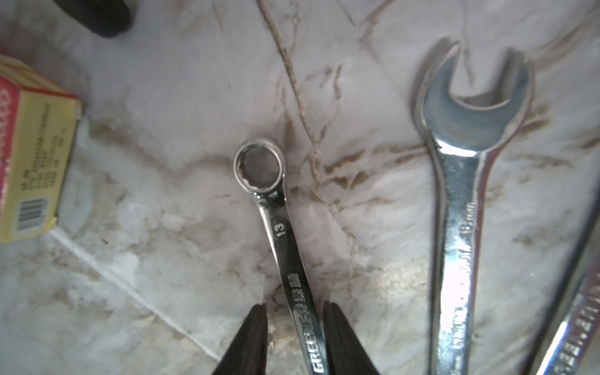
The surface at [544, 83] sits 7.1 centimetres from the camera.
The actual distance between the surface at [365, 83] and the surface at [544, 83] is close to 5.9 centimetres.
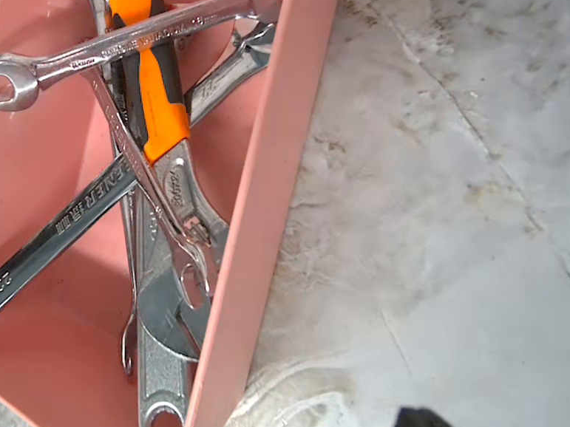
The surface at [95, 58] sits 22.4 centimetres from the camera.
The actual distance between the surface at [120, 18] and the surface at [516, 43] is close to 17.7 centimetres.
